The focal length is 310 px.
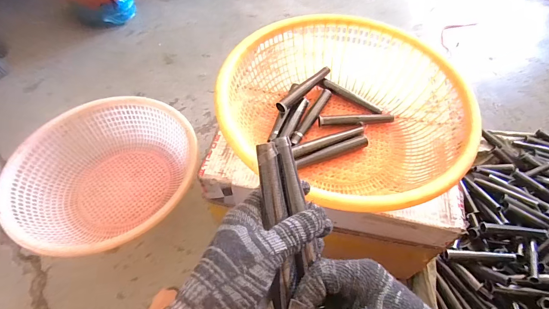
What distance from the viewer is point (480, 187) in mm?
776

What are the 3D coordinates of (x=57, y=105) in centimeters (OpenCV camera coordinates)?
(-65.5, -15.4, 99.6)

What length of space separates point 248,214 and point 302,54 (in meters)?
0.451

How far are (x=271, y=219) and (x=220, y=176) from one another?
286mm

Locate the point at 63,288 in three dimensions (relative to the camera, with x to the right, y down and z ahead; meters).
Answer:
(-0.440, 0.279, 0.707)

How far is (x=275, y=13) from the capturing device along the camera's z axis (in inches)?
50.56

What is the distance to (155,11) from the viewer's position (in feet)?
4.055

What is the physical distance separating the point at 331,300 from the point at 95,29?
130.9cm

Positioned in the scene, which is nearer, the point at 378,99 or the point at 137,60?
the point at 378,99

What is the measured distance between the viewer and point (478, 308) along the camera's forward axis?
63.9 cm

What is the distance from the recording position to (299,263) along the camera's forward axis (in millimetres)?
267

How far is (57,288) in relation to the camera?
70.7cm

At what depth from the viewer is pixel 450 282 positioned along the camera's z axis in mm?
661

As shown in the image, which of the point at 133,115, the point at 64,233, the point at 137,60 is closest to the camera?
the point at 64,233

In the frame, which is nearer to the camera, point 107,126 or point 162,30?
point 107,126

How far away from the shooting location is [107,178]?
2.837ft

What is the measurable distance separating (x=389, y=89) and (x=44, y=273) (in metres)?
0.839

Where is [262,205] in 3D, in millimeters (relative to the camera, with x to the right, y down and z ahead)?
(-9, 43, 265)

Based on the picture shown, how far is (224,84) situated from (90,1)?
0.908 m

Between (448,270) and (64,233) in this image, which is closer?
(448,270)

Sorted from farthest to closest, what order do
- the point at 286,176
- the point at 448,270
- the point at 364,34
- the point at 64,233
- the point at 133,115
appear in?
the point at 133,115 > the point at 64,233 > the point at 448,270 > the point at 364,34 > the point at 286,176

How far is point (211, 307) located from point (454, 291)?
660 millimetres

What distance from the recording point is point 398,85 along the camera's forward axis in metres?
0.592
